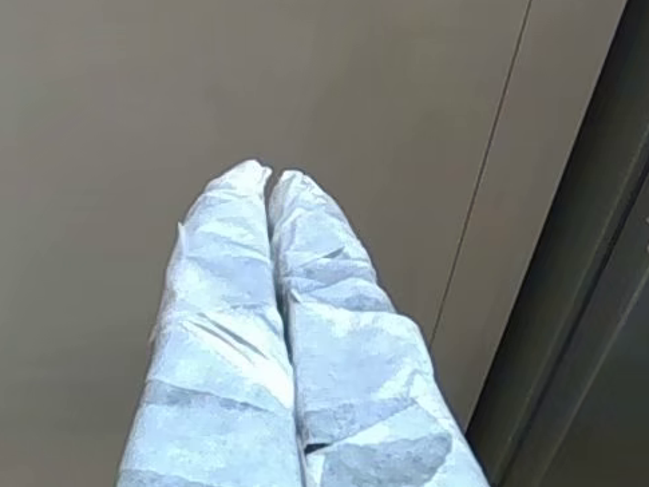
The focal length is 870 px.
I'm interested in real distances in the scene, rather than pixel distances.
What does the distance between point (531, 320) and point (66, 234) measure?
43.7cm

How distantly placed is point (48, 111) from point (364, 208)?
261 mm

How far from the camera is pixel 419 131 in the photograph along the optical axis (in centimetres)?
66.1

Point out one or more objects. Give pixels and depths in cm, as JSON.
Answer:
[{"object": "beige cabinet door", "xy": [135, 23], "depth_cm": 54.3}]

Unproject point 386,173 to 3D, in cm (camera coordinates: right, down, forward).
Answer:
(4.3, -5.4, 68.1)

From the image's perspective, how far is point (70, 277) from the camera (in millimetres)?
688

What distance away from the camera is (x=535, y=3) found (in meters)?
0.606

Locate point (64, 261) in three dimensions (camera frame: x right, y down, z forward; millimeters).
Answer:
(-212, 15, 675)

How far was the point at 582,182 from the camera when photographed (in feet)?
2.413

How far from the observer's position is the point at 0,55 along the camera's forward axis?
0.537m

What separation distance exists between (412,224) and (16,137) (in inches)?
12.82

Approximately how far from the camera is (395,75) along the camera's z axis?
0.620 metres

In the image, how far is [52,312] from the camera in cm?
71.4

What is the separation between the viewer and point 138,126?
59.9cm
